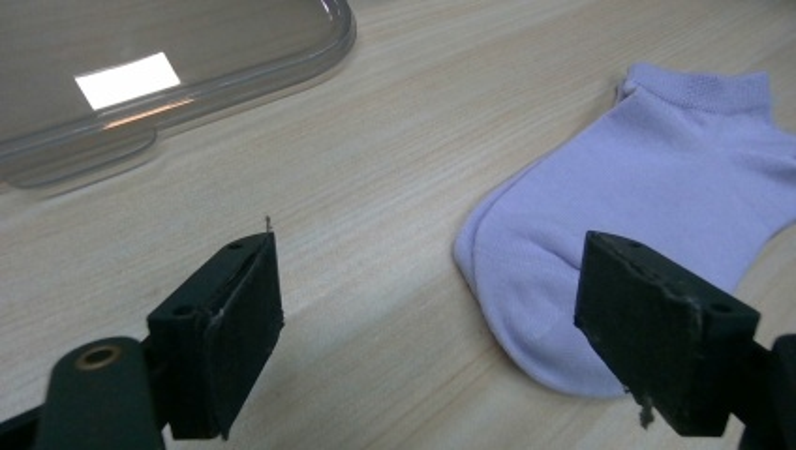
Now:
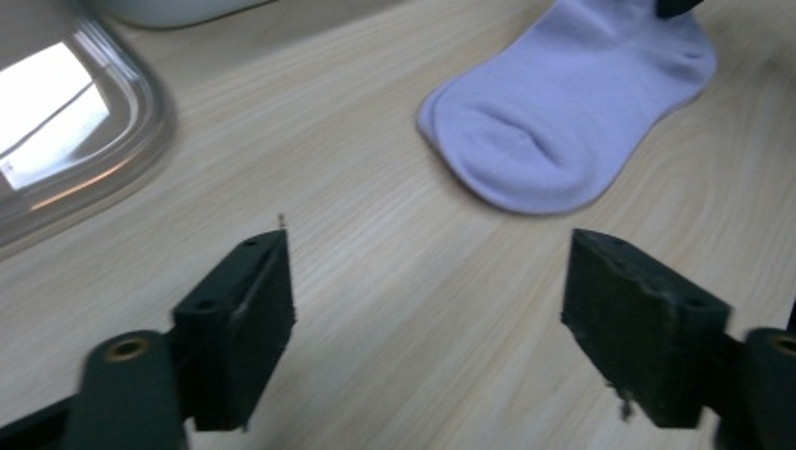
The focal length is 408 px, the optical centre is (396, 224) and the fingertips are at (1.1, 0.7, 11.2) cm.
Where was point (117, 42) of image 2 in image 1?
out of view
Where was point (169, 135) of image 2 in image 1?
[351, 44]
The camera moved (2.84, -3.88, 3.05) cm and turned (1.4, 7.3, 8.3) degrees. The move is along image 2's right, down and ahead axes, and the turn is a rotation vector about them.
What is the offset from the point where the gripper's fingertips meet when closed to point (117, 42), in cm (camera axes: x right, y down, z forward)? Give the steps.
Same point in image 1: out of view, so can't triangulate
Depth by eye ≈ 16.2 cm
Right of the camera = (x - centre x) · depth / focal length = (117 - 396) · 16.2 / 408 = -11.1 cm
Down from the camera = (y - centre y) · depth / focal length = (42 - 224) · 16.2 / 408 = -7.2 cm
Offset = (right, down, depth) - fingertips = (-11.1, -7.2, 16.2) - (1.1, 0.7, 11.2) = (-12.2, -7.9, 5.0) cm
Is that point where the fingertips would close? no
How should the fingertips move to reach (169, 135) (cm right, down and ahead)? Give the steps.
Same point in image 1: (351, 44)
Lens distortion: small
Without the rotation = (351, 44) rotated by (-1.4, -7.3, -8.3) degrees = (273, 63)
Parallax in x = 273 - 169 = 104 px
Pixels from centre = 273 - 396 = -123 px
Depth = (focal length · move right - pixels from centre · move ahead) / parallax = (408 · 2.84 - (-123) · 3.05) / 104 = (1158.72 - (-375.15)) / 104 = 1533.87 / 104 = 14.7 cm
Right of the camera = (x - centre x) · depth / focal length = (169 - 396) · 14.7 / 408 = -8.2 cm
Down from the camera = (y - centre y) · depth / focal length = (135 - 224) · 14.7 / 408 = -3.2 cm
Offset = (right, down, depth) - fingertips = (-8.2, -3.2, 14.7) - (1.1, 0.7, 11.2) = (-9.3, -3.9, 3.5) cm
Is that point where the fingertips would close? no
